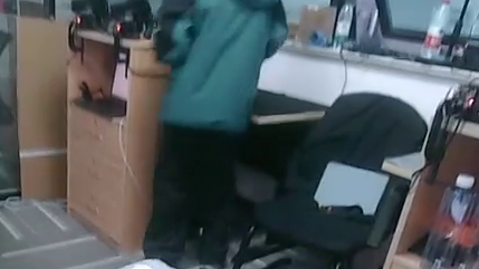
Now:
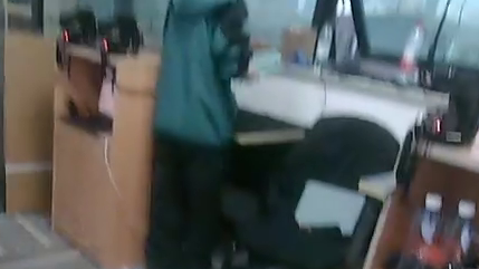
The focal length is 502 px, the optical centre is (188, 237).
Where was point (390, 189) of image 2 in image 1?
[417, 168]
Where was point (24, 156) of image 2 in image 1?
[38, 141]
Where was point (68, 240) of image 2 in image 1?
[85, 224]
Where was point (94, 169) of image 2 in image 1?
[109, 153]
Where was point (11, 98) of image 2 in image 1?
[24, 83]
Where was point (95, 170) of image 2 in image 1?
[110, 154]
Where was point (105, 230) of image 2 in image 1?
[121, 215]
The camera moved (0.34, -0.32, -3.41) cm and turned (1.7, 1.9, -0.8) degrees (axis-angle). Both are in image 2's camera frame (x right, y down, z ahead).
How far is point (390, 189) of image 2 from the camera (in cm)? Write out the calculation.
Same point in image 1: (417, 168)
Lens distortion: small
With the camera's turn undone = (417, 168) rotated by (-1.7, -1.9, 0.8) degrees = (397, 187)
Disparity in x = 397 - 390 = 7 px, too small to triangulate
Depth ≈ 123.1 cm
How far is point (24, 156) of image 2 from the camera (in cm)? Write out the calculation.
Same point in image 1: (38, 141)
Lens distortion: small
With the camera's turn undone = (38, 141) rotated by (-1.7, -1.9, 0.8) degrees = (22, 153)
Disparity in y = 153 - 156 = -3 px, too small to triangulate
Depth ≈ 261.1 cm
